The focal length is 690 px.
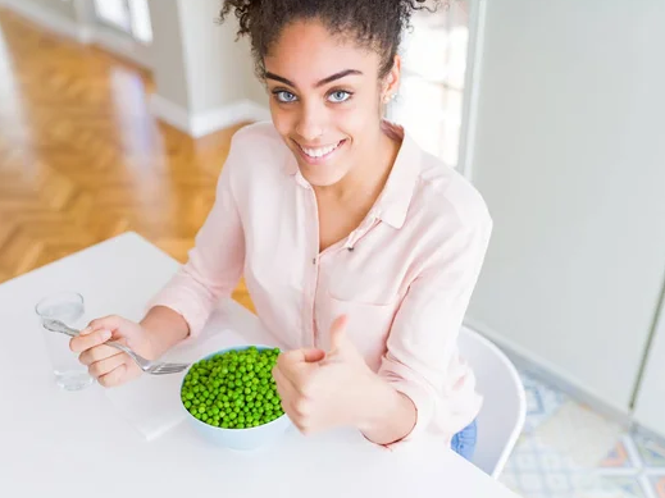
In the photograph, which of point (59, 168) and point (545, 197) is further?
point (59, 168)

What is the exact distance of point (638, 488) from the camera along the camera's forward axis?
191cm

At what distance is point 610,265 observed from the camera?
188 cm

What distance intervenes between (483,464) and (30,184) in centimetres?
276

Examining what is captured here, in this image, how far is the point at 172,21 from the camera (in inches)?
137

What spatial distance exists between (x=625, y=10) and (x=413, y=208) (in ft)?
3.03

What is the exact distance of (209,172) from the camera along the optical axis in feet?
11.2

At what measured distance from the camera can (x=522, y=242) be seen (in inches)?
81.6

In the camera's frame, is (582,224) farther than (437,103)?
No

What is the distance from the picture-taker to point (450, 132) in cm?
240

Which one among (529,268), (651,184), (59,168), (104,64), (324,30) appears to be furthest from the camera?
(104,64)

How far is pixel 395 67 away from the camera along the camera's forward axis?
1.03m

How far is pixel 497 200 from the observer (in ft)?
6.83

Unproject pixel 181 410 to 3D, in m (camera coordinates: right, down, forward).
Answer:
(-0.23, 0.24, 1.04)

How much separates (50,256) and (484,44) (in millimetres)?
1902

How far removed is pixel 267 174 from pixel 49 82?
3.70m

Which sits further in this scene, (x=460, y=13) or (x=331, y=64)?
(x=460, y=13)

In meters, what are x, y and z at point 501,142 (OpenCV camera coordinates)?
(0.49, -0.31, 2.00)

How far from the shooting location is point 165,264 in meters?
1.36

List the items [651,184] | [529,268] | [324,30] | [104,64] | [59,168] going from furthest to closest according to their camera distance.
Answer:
[104,64] > [59,168] > [529,268] > [651,184] > [324,30]

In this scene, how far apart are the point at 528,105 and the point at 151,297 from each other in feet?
3.83

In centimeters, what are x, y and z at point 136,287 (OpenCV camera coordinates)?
(-37, 7, 130)

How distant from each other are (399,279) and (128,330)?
431 millimetres
